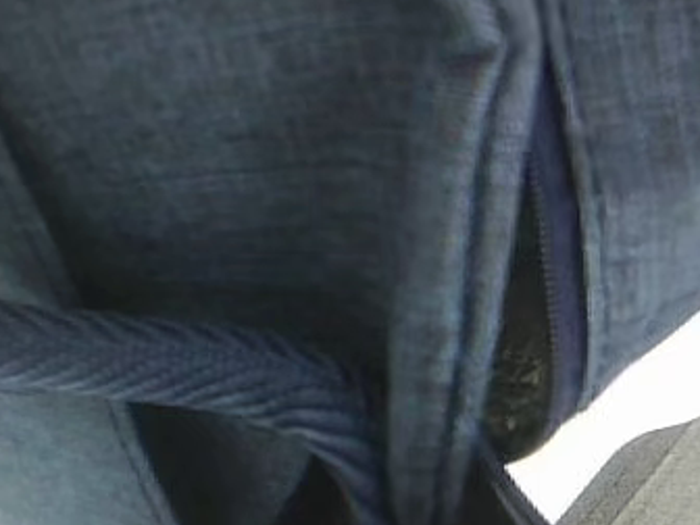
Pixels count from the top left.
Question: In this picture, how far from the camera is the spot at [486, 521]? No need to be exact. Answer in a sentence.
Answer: From where the picture was taken, the spot at [486, 521] is about 10 centimeters away.

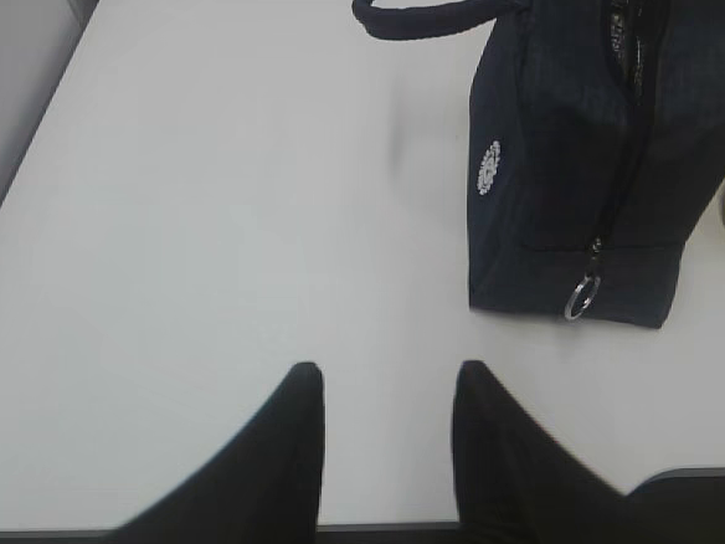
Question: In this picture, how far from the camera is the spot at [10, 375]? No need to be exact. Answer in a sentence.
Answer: From where the picture was taken, the spot at [10, 375] is about 42 centimeters away.

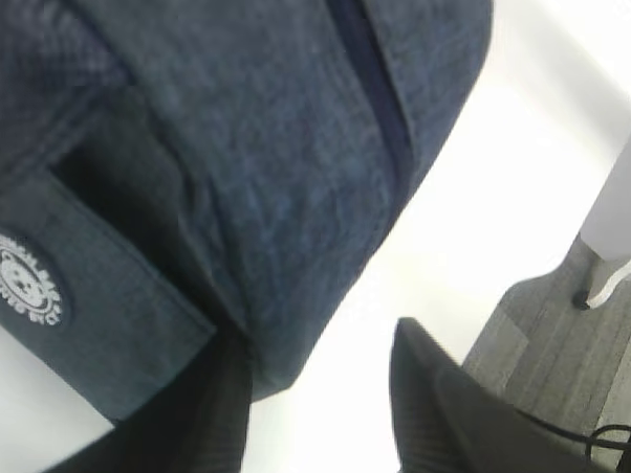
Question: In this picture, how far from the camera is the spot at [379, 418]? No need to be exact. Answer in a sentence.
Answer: From where the picture was taken, the spot at [379, 418] is about 27 centimeters away.

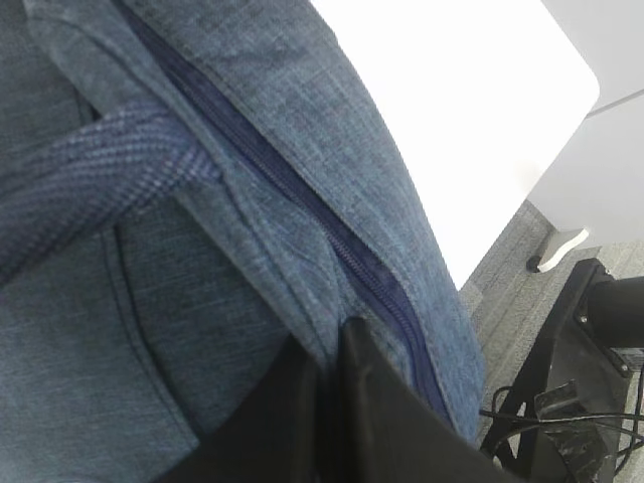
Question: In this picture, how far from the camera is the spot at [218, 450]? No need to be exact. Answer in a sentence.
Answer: From where the picture was taken, the spot at [218, 450] is about 7 centimeters away.

